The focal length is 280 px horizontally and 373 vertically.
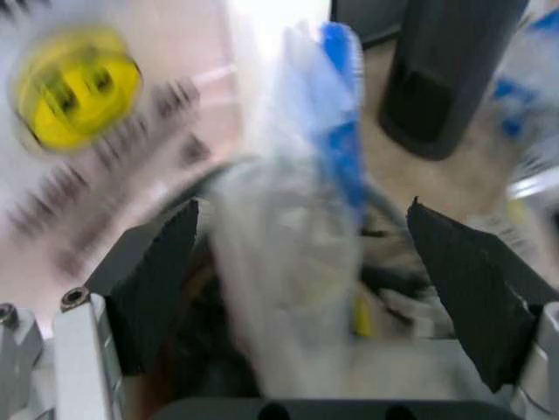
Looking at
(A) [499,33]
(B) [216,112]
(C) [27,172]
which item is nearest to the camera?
(C) [27,172]

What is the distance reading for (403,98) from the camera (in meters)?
0.698

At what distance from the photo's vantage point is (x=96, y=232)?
0.346 m

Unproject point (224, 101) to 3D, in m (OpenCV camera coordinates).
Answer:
(-0.069, -0.109, 0.370)

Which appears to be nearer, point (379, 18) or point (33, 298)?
point (33, 298)

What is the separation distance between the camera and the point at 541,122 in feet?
2.176

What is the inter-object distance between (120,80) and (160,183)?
0.125 meters

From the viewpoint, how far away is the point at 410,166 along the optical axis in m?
0.724

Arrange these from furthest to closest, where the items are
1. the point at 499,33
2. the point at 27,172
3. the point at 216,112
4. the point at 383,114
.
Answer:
1. the point at 383,114
2. the point at 499,33
3. the point at 216,112
4. the point at 27,172

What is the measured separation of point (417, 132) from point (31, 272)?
2.495 feet

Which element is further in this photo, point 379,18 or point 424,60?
point 379,18

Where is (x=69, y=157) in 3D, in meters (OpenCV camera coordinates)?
(-0.213, -0.042, 0.287)

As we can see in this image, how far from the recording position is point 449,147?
2.313 ft

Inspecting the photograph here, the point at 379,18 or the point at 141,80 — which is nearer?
the point at 141,80

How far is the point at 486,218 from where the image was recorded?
1.913ft

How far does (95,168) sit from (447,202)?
0.701 metres

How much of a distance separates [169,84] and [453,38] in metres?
0.564

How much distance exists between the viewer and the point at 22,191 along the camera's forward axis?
267 millimetres

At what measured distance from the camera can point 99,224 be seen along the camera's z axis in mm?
346

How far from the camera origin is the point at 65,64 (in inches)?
10.17

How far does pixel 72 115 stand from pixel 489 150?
2.891ft

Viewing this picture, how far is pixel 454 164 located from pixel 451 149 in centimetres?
3.2

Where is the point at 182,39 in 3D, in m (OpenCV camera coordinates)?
(-0.103, -0.140, 0.304)
